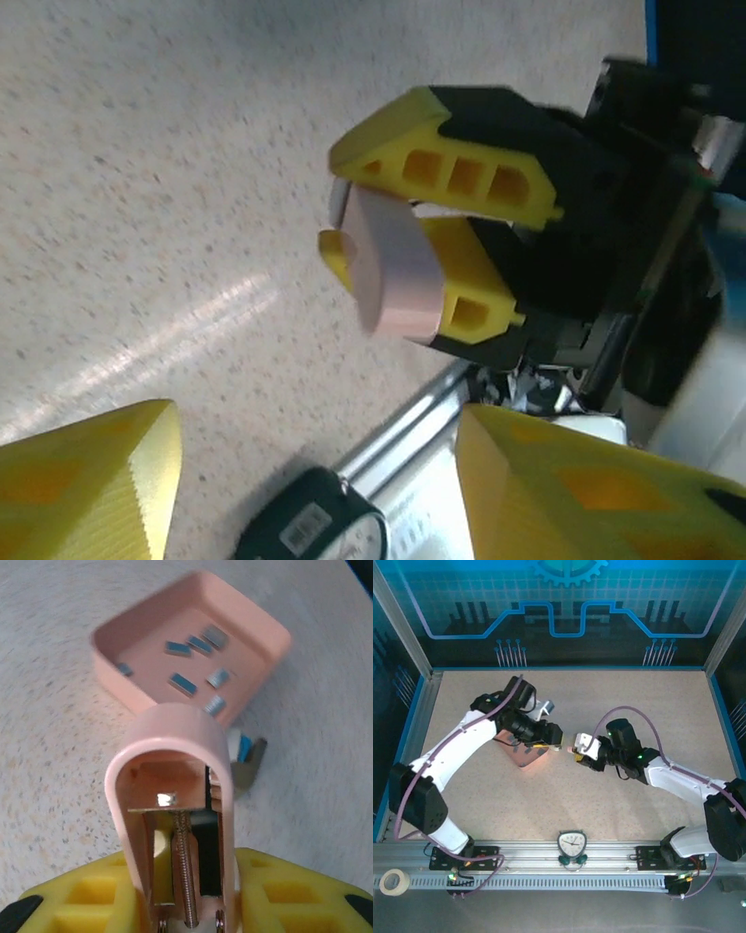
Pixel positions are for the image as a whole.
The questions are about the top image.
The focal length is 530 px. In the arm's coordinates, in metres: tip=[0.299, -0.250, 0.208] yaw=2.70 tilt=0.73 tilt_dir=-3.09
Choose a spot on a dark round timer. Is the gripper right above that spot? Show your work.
Dark round timer: pixel (313, 530)
Spot straight below the gripper: (59, 260)
Offset right in the image ≈ 0.120 m
Offset up in the image ≈ -0.174 m
Image right, in the arm's axes = (cos(yaw), sin(yaw)) = (cos(2.70), sin(2.70)) = (-0.904, 0.427)
Image up, in the arm's axes = (-sin(yaw), cos(yaw)) = (-0.427, -0.904)
Move = offset right * image right + offset up * image up = 0.120 * (-0.904, 0.427) + (-0.174) * (-0.427, -0.904) = (-0.034, 0.209) m
New position = tip + move = (0.299, -0.250) + (-0.034, 0.209) = (0.265, -0.041) m
Length of the move = sqrt((-0.034)^2 + 0.209^2) = 0.212 m
Lined up (within 0.02 m)? 0.212 >= 0.02, so no
